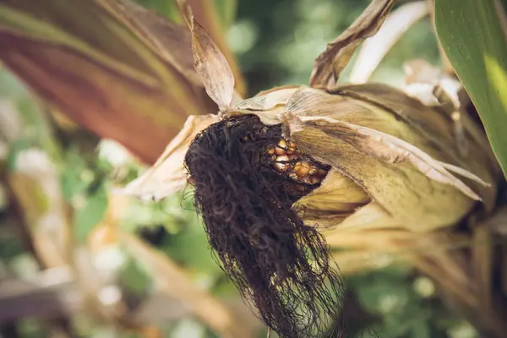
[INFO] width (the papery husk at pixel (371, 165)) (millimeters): 71
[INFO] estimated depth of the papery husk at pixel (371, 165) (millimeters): 388
